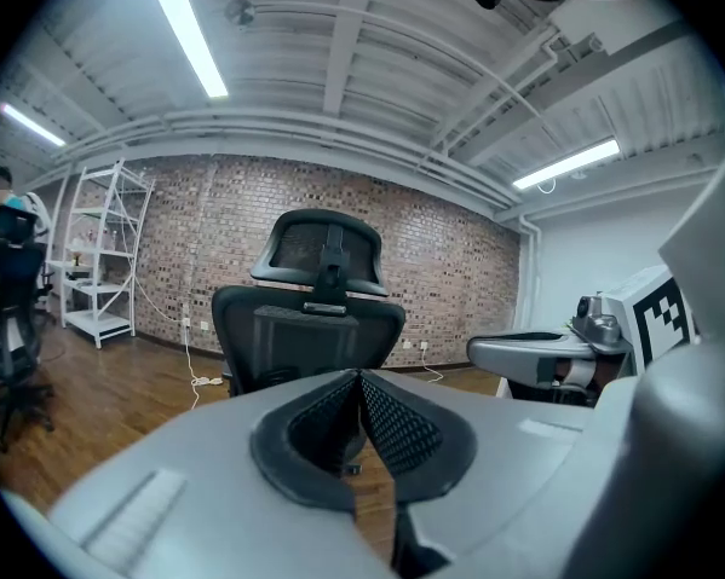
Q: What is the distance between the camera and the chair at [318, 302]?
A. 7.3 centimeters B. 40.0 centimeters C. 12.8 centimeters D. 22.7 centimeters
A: B
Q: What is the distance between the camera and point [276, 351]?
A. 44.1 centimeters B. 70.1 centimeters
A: A
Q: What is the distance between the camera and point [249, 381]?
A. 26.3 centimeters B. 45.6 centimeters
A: B
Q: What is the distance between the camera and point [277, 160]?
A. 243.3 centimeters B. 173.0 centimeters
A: B
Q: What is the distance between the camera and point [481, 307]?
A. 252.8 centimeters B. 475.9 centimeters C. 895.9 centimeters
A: A
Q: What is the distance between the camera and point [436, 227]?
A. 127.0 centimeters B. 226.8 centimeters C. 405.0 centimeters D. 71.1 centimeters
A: B
